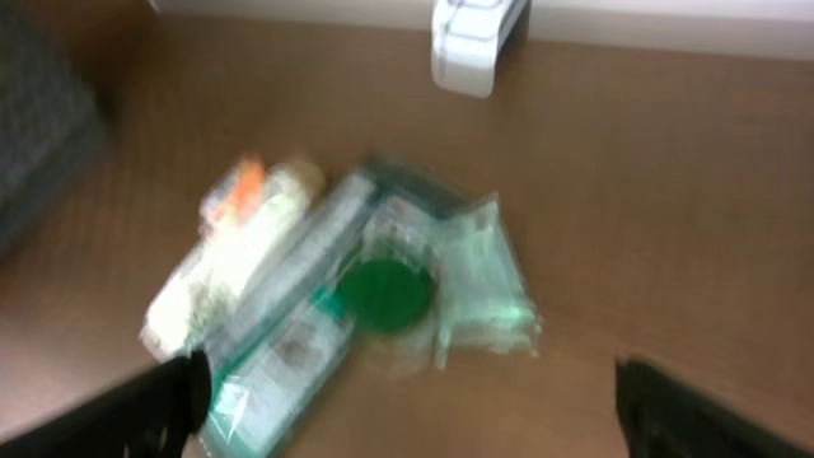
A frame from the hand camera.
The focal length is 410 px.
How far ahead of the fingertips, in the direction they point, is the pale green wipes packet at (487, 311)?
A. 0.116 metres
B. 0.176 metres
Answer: B.
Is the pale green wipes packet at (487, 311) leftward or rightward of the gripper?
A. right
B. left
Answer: A.
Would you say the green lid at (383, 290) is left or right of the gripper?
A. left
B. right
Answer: A.
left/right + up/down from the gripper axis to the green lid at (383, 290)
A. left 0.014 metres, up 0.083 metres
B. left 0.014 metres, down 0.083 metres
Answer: B.
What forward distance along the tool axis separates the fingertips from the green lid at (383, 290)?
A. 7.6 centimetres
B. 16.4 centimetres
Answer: B.
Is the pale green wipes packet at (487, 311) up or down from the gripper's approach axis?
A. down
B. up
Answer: A.
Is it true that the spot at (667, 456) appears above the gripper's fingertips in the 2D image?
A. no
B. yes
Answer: A.
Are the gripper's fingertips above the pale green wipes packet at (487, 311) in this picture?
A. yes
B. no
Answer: B.
